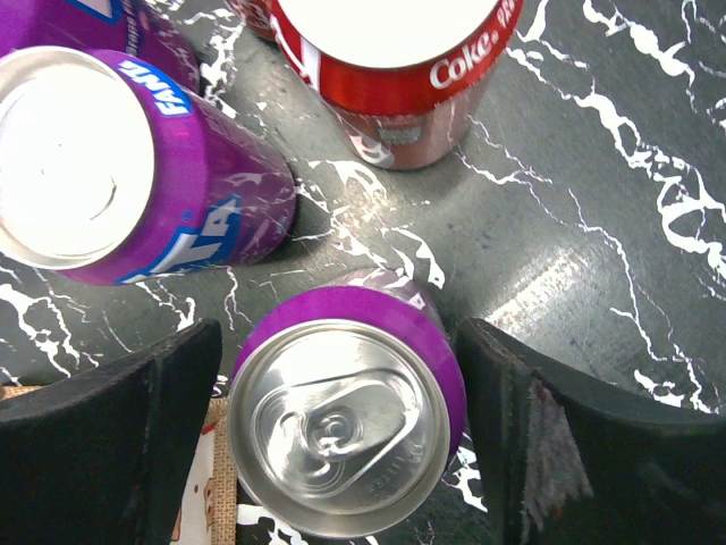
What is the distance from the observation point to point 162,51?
182 millimetres

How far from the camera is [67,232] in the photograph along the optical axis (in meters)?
0.111

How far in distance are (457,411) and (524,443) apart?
0.017 metres

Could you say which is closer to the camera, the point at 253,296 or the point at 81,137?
the point at 81,137

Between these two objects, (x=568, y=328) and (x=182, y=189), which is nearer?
(x=182, y=189)

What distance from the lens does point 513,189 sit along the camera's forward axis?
0.205m

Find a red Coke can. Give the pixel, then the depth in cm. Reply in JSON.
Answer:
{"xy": [397, 69], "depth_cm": 9.8}

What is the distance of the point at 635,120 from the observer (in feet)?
0.646

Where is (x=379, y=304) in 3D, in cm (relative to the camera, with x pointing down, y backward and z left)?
(0.7, -10.7, -0.4)

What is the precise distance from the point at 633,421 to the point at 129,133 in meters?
0.118

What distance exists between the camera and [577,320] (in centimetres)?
20.7

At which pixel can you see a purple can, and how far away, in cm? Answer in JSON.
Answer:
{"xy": [342, 454], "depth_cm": 10.2}

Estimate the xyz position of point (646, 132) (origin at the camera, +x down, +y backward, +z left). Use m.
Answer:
(-0.064, -0.197, -0.126)

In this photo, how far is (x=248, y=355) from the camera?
0.349ft

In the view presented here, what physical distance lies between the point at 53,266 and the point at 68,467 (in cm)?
6.2

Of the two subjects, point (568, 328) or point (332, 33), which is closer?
point (332, 33)

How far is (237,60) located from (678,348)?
0.813ft

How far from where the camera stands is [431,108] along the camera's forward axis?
0.375ft

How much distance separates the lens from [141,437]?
0.092 meters
